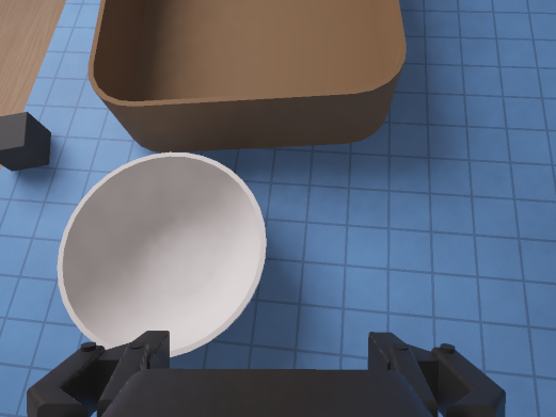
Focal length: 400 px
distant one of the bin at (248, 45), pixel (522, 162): bin at (248, 45)
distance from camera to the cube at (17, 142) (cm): 27.9
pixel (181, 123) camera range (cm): 26.3
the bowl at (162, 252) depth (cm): 27.0
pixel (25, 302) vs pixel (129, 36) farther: pixel (129, 36)
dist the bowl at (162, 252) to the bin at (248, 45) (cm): 18.2
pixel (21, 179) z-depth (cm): 30.2
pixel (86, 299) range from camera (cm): 23.6
